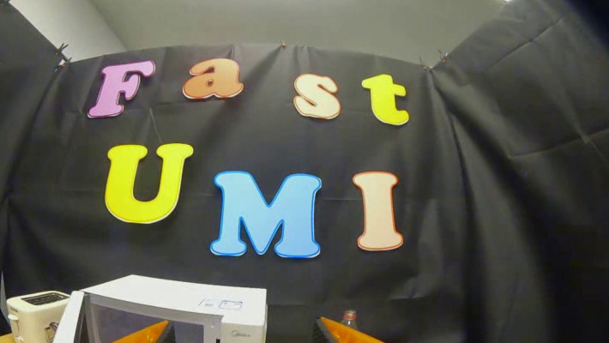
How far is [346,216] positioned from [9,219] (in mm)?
1360

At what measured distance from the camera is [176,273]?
2.437ft

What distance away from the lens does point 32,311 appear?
12.49 inches

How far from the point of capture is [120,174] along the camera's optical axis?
811 mm

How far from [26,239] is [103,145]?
55.6 cm

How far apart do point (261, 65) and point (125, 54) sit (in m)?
0.638

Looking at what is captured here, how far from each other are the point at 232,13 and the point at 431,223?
90.40 inches

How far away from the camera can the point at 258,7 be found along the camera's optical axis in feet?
6.360

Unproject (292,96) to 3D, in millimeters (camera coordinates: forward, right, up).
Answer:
(1045, -37, 333)

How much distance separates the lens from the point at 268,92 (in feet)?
3.390

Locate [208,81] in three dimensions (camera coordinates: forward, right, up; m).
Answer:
(1.009, -0.359, 0.425)

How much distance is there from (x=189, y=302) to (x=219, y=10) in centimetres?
245.1

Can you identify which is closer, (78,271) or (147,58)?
(78,271)

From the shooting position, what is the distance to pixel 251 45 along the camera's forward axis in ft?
3.691

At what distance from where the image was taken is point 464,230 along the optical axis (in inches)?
34.47

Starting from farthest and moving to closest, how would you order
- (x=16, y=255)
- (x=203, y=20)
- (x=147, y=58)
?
(x=203, y=20) > (x=147, y=58) > (x=16, y=255)

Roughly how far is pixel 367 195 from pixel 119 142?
930 millimetres

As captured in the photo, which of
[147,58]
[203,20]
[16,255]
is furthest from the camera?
[203,20]

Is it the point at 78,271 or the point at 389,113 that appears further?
the point at 389,113

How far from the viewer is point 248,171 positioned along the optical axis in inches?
35.59

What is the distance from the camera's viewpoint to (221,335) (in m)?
0.396

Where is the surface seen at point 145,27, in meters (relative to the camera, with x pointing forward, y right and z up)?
(1.959, -1.349, 1.637)
